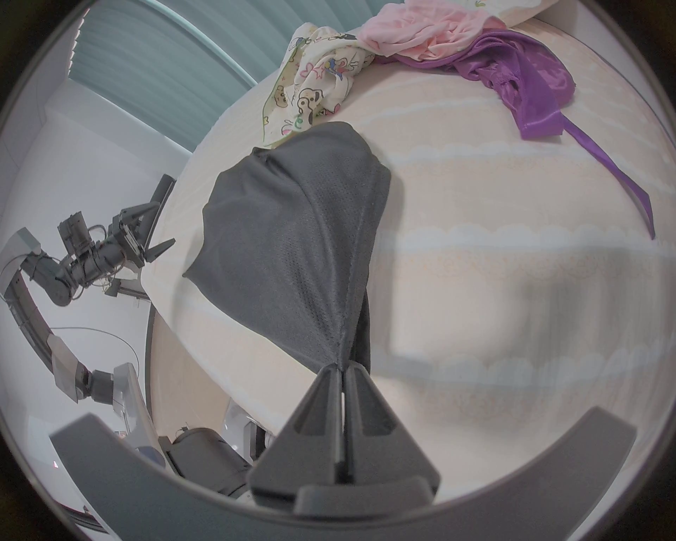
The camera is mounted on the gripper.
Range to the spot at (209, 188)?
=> 376 mm
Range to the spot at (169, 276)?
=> 368 mm
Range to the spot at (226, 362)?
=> 173 mm
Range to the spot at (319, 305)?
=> 115 mm
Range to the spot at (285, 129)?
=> 239 mm
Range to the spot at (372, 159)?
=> 129 mm
